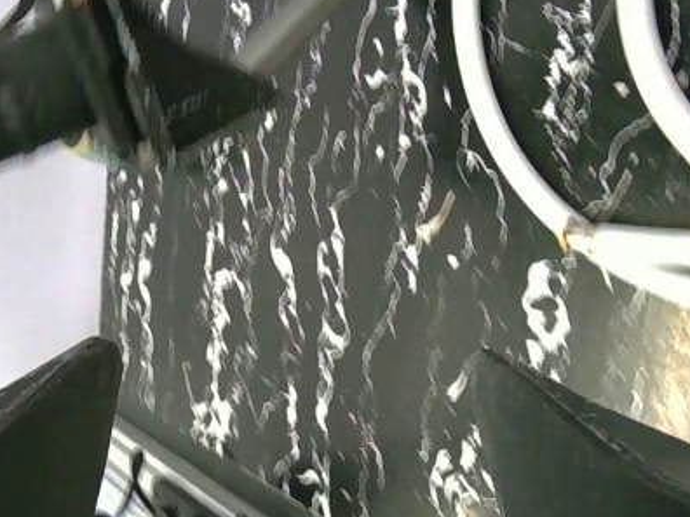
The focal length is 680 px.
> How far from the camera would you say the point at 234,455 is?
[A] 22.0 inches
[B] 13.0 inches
A
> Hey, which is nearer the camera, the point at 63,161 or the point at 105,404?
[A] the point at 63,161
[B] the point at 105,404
B
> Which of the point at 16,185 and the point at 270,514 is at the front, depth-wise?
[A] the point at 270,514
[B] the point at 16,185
A
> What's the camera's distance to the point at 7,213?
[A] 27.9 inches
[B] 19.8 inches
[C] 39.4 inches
A
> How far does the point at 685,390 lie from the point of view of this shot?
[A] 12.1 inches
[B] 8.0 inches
A
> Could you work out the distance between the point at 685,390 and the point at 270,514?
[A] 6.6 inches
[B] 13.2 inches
B
